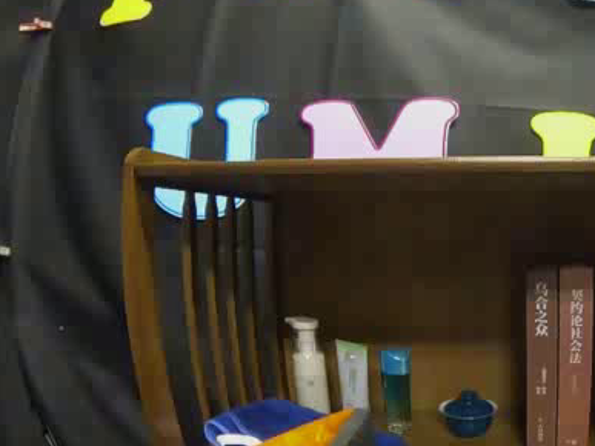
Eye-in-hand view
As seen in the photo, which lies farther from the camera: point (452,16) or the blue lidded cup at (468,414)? point (452,16)
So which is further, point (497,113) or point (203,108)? point (203,108)
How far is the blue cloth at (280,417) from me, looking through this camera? 21.6in
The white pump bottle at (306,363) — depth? 25.4in
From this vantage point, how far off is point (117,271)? 47.9in
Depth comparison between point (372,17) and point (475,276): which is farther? point (372,17)
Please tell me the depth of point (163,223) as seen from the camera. 45.5in
